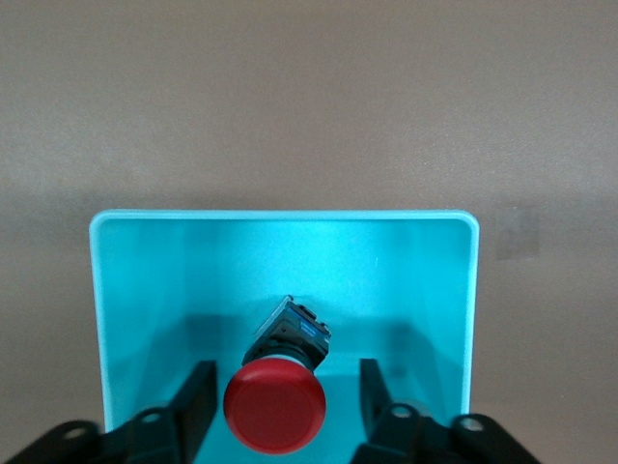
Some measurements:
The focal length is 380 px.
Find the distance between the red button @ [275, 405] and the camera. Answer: The red button @ [275, 405] has a depth from the camera of 0.134 m.
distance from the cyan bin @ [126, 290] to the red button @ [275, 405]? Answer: A string stretched from the cyan bin @ [126, 290] to the red button @ [275, 405] would measure 0.078 m.
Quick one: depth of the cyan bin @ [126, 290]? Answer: The cyan bin @ [126, 290] has a depth from the camera of 0.156 m.
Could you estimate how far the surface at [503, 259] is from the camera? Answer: As far as I can tell, the surface at [503, 259] is 0.208 m from the camera.
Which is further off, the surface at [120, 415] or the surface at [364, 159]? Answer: Of the surface at [120, 415] and the surface at [364, 159], the one sitting further away is the surface at [364, 159].
